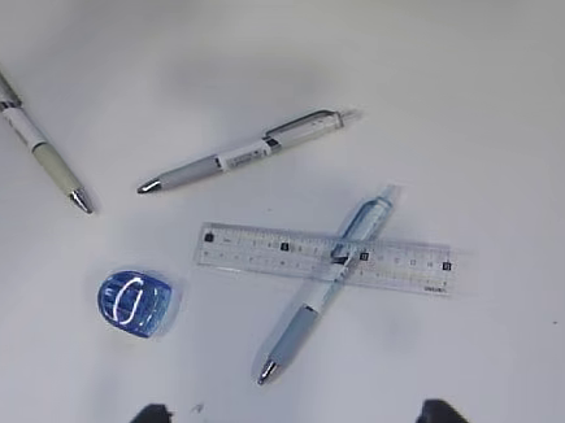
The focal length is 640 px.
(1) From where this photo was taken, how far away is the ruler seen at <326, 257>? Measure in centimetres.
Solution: 39.5
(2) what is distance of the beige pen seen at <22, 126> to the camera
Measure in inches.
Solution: 16.3
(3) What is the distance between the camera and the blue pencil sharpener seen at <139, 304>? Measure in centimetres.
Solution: 38.5
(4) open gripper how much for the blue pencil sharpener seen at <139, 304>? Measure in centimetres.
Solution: 4.4
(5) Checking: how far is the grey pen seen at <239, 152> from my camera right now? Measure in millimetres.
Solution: 404
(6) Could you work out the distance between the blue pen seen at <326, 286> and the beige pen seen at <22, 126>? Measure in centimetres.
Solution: 22.2
